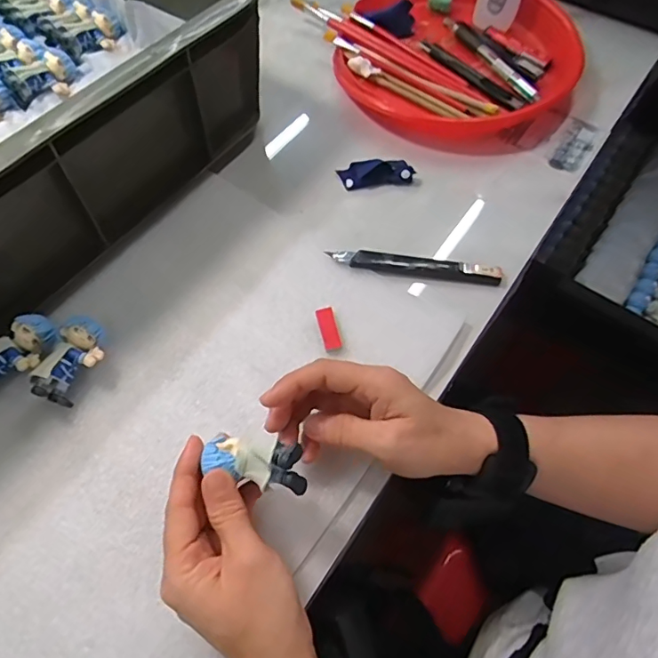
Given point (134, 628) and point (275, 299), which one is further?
point (275, 299)

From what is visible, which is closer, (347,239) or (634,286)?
(347,239)

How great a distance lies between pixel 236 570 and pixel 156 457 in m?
0.12

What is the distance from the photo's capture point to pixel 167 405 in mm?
357

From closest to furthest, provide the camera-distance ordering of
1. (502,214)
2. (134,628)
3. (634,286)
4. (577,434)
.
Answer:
1. (134,628)
2. (577,434)
3. (502,214)
4. (634,286)

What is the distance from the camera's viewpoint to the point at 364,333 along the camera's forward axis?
38.2 cm

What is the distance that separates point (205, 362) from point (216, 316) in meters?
0.04

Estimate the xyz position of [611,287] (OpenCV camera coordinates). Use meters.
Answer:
(0.352, -0.051, 0.630)

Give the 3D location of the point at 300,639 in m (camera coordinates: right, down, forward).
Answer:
(-0.015, 0.158, 0.258)

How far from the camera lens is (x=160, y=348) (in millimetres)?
376

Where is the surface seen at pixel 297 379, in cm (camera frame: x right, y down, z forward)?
(-1.8, 2.9, 29.6)

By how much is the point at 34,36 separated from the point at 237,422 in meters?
0.44

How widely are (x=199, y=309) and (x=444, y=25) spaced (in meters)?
0.43

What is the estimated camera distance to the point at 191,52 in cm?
36.8

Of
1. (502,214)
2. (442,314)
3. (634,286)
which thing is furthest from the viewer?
(634,286)

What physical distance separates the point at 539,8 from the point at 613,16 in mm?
94

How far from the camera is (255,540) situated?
266 millimetres

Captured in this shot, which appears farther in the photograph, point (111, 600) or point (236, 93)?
point (236, 93)

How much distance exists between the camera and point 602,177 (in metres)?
0.72

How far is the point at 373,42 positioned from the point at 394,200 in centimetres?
20.4

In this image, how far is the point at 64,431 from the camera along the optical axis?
34.7cm

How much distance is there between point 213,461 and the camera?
283mm

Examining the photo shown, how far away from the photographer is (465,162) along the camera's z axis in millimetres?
476
